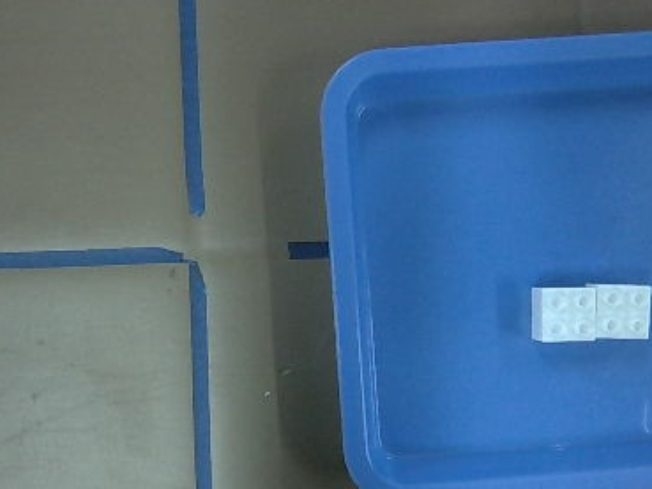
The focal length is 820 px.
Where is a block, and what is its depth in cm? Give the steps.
Location: (562, 313)
Endpoints: (532, 315), (594, 315)
Size in the image = 594 - 532 = 62 px
Physical size ~ 3.6 cm
Distance = focal length * physical size / size in the image = 820 * 3.6 / 62 = 47.6 cm
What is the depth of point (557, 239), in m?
0.504
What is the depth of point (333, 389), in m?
0.507
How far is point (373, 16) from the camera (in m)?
0.497
